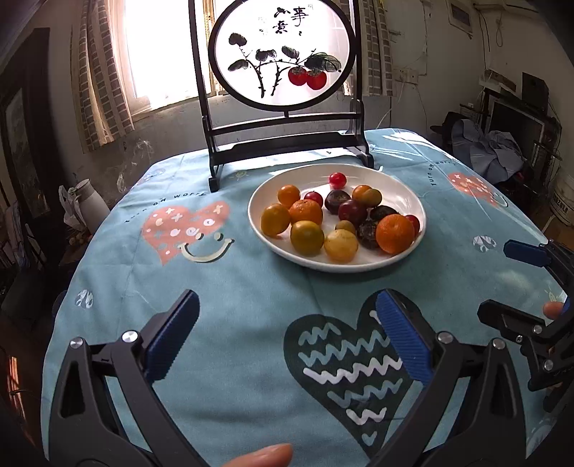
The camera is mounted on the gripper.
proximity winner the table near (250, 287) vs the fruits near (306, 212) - the table
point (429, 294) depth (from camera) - 8 inches
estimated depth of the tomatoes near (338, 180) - 15 inches
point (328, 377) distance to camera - 6 inches
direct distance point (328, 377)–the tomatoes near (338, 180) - 12 inches
